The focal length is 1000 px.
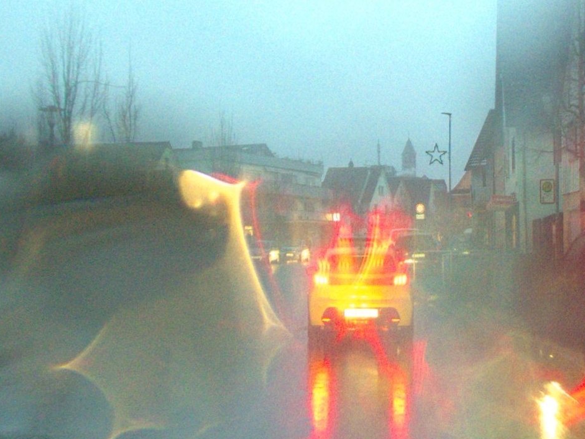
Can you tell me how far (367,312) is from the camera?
50.2 ft

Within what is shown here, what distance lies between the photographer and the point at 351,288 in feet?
50.5

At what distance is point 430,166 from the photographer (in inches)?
2683

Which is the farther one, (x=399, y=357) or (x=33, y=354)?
(x=399, y=357)

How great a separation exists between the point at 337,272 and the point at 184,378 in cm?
460

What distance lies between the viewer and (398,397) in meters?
15.2

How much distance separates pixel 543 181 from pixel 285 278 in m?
19.7

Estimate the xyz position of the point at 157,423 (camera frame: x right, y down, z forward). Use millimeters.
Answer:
(-1145, 1655, 8624)

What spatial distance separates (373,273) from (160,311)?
861 cm

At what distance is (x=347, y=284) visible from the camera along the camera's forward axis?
15.4m

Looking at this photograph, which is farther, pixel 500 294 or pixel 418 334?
pixel 500 294

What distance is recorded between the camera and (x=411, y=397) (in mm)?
15266

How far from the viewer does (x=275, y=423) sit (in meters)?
8.64

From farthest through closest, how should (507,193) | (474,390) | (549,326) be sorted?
1. (507,193)
2. (549,326)
3. (474,390)

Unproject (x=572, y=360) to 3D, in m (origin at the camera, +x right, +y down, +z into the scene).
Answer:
(3.26, 1.56, 11.49)

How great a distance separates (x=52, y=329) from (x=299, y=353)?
4.10 meters

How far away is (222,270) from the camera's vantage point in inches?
2112

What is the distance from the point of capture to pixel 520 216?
38573 mm

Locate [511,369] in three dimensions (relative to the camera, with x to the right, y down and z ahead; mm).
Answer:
(2688, 1754, 12170)

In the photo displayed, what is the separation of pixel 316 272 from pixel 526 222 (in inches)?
882

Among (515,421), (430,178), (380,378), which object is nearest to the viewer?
(515,421)

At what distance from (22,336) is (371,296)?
5.29 metres
